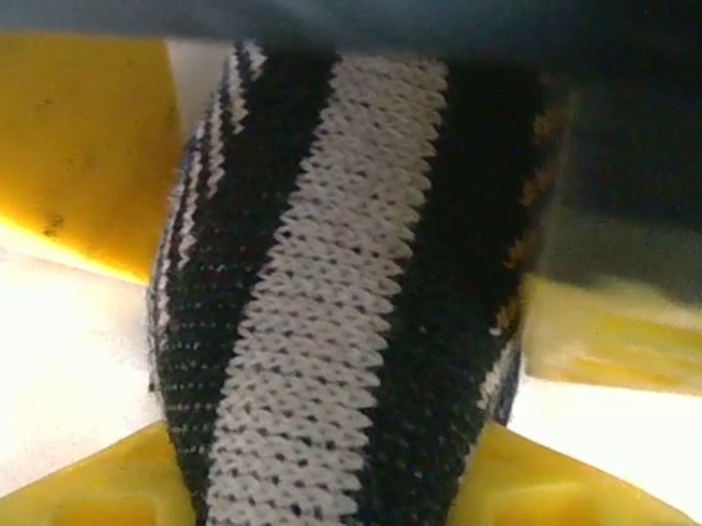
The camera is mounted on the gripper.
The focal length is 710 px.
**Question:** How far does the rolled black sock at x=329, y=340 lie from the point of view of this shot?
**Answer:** 6.0 cm

